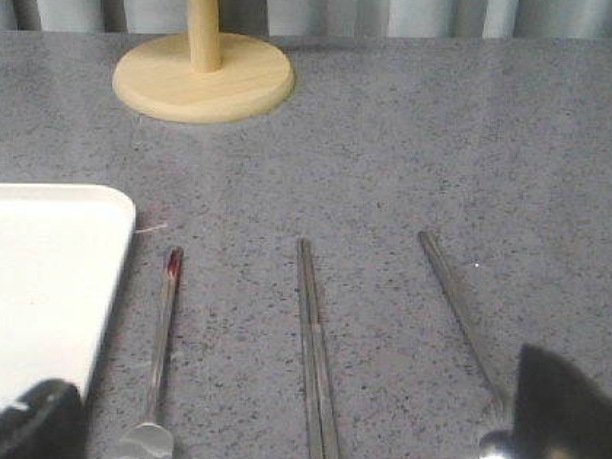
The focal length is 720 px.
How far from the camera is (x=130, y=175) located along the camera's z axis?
0.49 m

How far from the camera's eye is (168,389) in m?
0.34

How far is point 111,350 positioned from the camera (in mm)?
362

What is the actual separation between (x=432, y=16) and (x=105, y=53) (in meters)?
0.30

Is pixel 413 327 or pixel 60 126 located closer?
pixel 413 327

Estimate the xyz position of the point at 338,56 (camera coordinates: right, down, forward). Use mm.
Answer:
(30, -157, 650)

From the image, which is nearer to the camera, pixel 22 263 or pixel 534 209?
pixel 22 263

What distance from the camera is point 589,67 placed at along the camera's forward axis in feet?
2.10

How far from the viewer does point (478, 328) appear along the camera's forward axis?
38.2cm

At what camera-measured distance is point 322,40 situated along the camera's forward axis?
2.218 ft

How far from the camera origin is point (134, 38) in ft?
2.19

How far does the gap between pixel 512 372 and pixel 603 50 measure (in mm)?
427

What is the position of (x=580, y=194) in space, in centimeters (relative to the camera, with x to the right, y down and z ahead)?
(18.2, -2.3, 48.3)

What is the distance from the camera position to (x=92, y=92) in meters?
0.58

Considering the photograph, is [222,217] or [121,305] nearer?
[121,305]

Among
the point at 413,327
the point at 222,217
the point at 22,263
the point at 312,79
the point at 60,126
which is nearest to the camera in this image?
the point at 413,327

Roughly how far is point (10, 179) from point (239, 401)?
24.5 centimetres

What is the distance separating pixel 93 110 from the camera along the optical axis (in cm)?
55.8

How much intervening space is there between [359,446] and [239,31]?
1.609 ft

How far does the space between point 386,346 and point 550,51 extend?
0.41m

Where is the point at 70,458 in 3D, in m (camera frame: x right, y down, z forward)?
(-0.036, 0.034, 0.108)

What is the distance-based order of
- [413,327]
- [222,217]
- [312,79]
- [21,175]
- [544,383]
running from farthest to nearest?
[312,79]
[21,175]
[222,217]
[413,327]
[544,383]

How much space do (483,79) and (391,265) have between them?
0.875ft
